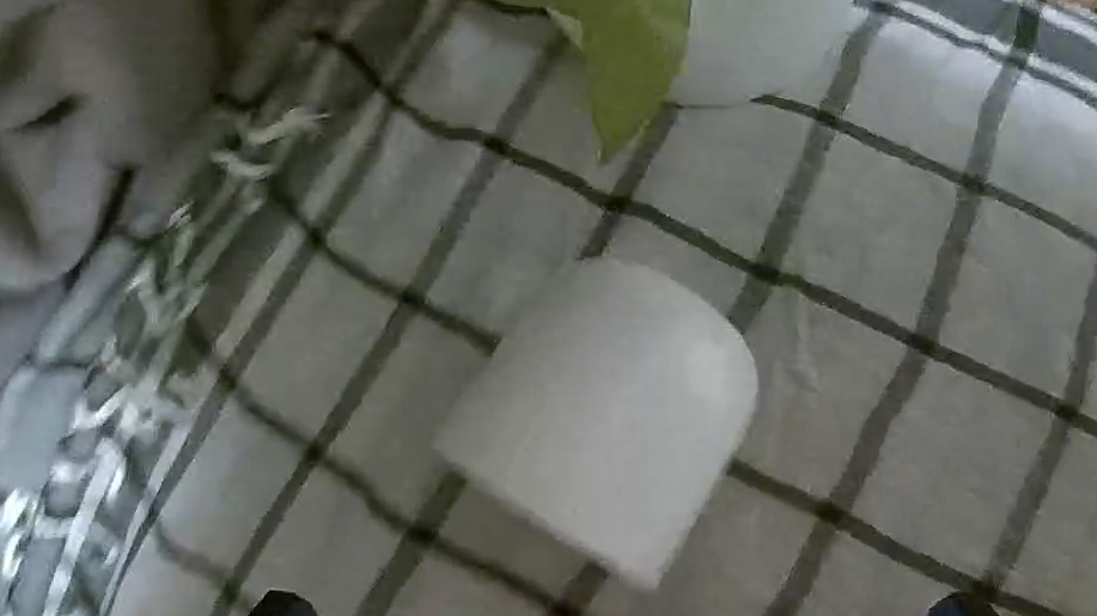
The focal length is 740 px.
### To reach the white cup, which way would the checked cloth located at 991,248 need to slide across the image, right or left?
left

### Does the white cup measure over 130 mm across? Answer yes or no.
no

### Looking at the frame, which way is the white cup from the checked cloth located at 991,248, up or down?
down

